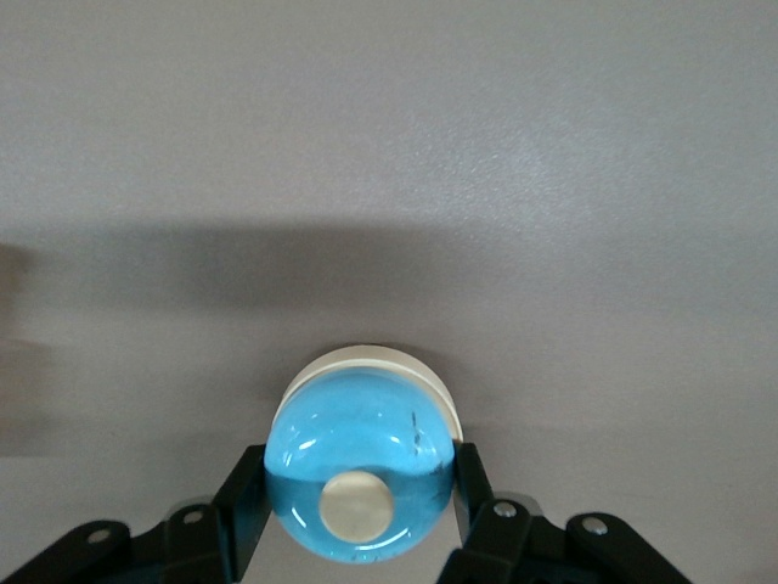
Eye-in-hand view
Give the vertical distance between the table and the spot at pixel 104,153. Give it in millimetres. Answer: Its height is 0 mm.
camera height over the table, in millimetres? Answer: The camera is at 162 mm.
